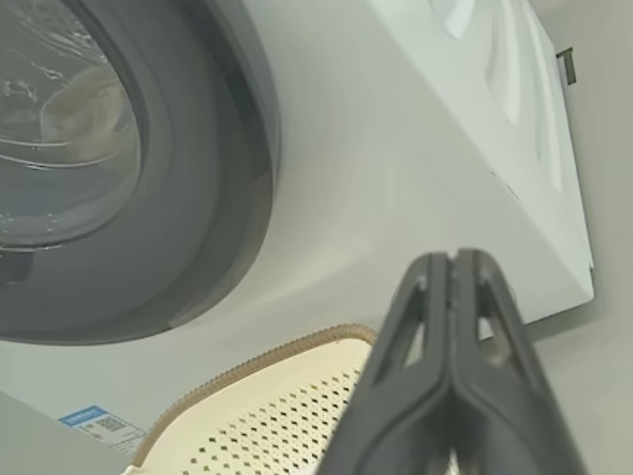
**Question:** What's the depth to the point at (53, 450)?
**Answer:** 114.5 cm

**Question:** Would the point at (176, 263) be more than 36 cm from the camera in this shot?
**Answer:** Yes

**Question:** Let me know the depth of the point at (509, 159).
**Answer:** 54.1 cm

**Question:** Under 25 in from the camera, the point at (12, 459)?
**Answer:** No

